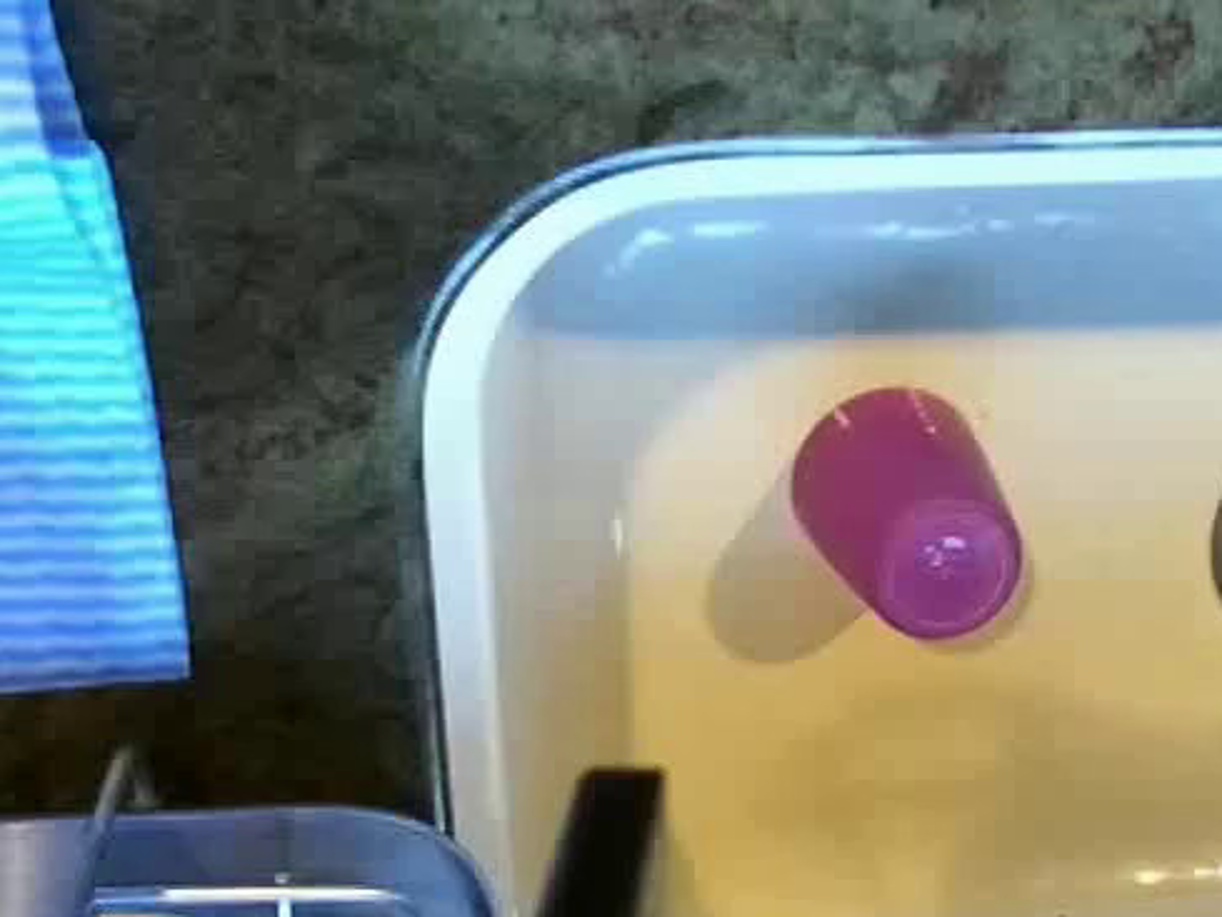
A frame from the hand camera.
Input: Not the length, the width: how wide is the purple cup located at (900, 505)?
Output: 68 mm
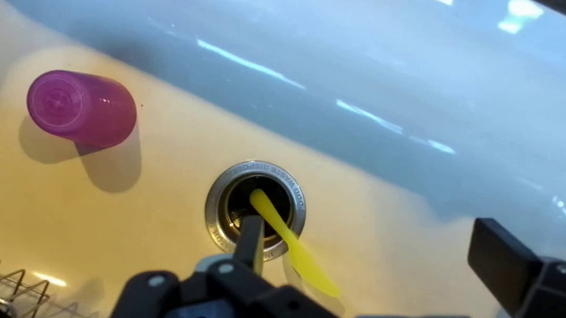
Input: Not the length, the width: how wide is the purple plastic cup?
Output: 64 mm
